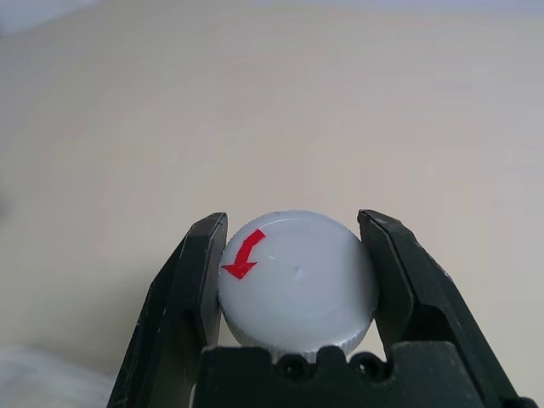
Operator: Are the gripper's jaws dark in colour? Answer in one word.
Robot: Yes
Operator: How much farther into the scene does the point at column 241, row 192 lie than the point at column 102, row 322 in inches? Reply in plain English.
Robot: 3.7 in behind.
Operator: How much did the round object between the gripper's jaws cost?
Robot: I can't tell its price from the photo.
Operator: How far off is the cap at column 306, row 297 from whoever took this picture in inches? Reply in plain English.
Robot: 3.9 in or so.
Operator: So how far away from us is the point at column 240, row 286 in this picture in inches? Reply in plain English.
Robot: 4.0 in from the camera.
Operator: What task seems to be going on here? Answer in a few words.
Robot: Gripping a round white cap
